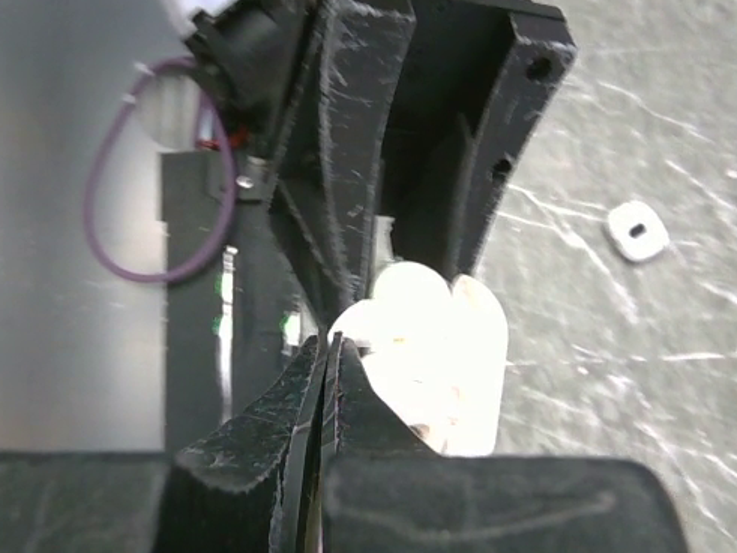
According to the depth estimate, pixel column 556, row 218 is 57.0 centimeters from the camera.
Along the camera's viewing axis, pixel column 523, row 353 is 54.2 centimeters out.
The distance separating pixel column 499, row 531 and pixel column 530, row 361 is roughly 53.3 centimeters.
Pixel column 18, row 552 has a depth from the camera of 3.0 centimeters.
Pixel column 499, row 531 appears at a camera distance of 3.1 centimeters.
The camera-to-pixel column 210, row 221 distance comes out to 53.2 centimeters.
